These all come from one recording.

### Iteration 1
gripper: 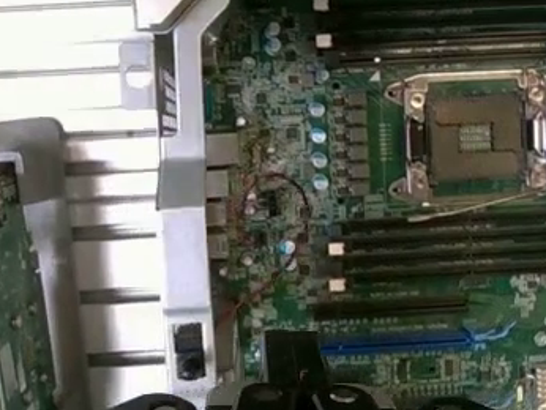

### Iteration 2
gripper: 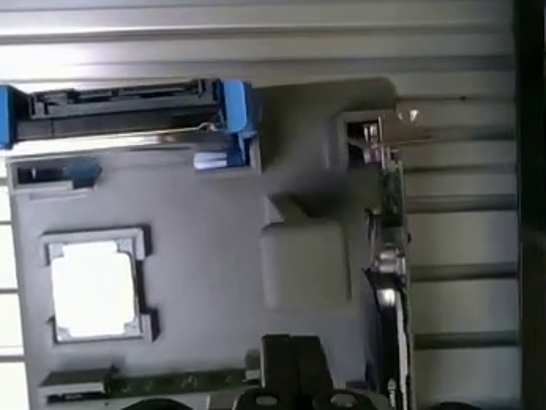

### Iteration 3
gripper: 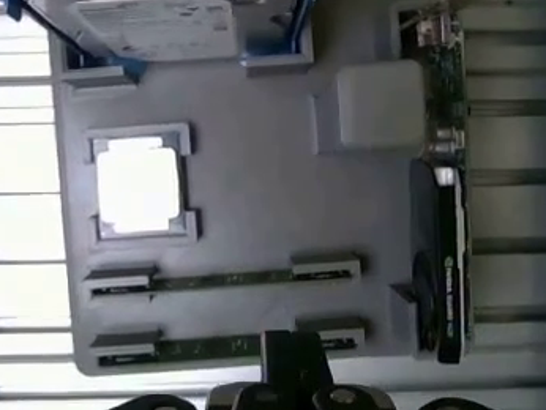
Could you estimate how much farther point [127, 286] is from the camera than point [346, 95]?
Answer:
Close to 4.7 inches.
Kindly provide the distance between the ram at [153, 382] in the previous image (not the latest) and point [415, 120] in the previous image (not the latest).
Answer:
8.1 inches
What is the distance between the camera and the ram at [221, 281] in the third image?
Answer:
Roughly 13.6 inches.
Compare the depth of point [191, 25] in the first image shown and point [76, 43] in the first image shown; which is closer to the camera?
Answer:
That would be point [191, 25] in the first image shown.
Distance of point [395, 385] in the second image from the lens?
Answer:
Roughly 11.0 inches from the viewpoint.
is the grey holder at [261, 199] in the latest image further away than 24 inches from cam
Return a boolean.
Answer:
False
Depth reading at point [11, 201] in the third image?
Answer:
It's 13.6 inches away.
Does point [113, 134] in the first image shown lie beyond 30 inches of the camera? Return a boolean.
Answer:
False
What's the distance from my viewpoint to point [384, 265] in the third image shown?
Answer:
I'd say 13.8 inches.
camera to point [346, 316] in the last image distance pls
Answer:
About 13.8 inches.
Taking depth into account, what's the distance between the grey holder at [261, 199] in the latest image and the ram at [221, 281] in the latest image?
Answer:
roughly 2.0 inches
